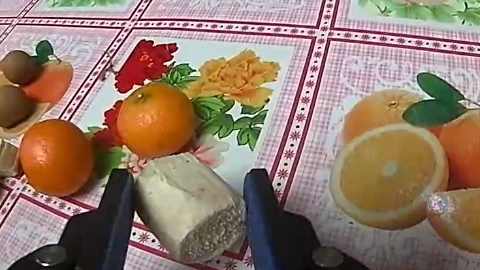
Input: narrower than 1 centimetre, the beige chunk?
Output: no
